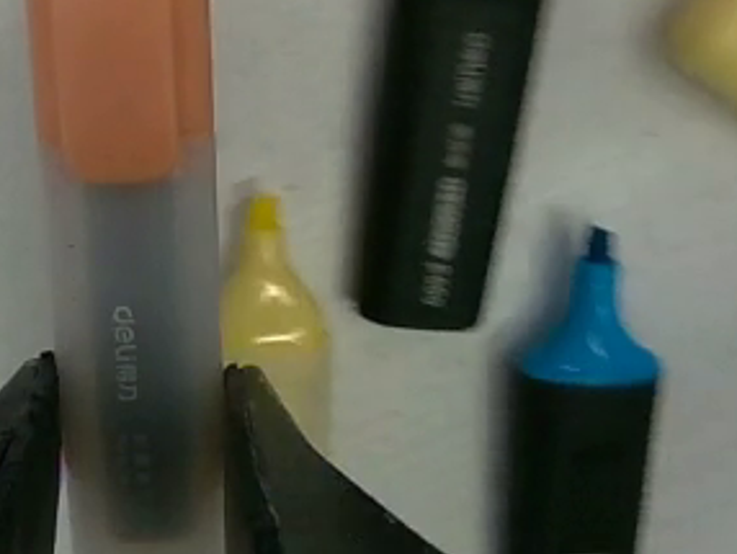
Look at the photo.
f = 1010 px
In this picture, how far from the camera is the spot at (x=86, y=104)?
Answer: About 11.7 cm.
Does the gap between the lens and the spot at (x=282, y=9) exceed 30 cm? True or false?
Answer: False.
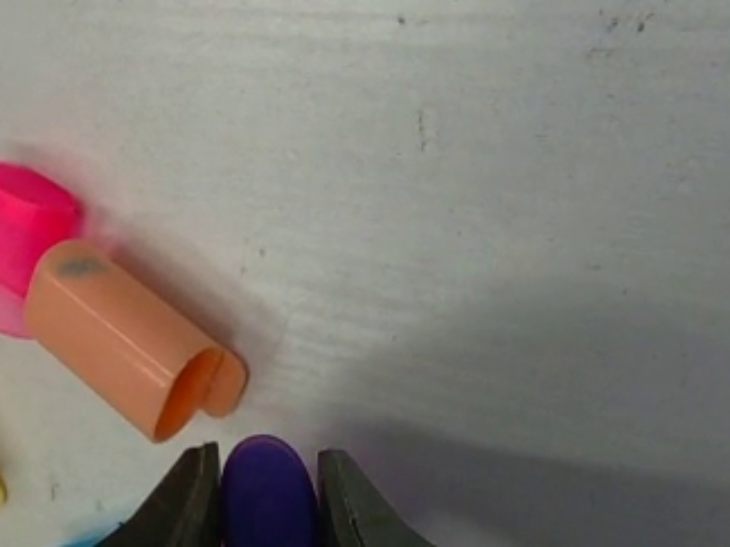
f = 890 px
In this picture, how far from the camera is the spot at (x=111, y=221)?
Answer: About 17.7 cm.
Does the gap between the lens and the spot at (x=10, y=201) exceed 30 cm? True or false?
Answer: False.
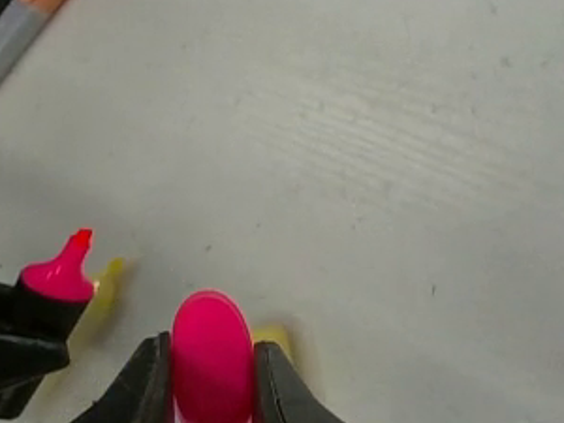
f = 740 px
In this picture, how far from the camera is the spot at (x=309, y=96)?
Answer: About 30.7 cm.
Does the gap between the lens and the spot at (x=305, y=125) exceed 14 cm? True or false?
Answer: True.
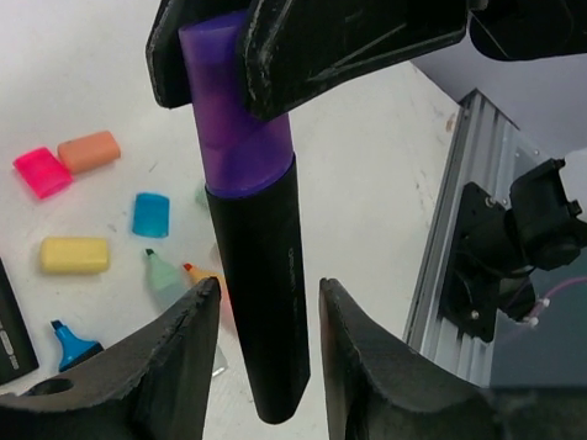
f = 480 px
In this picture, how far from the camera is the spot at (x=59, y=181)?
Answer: About 33.2 cm.
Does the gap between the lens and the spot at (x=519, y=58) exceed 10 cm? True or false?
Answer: True.
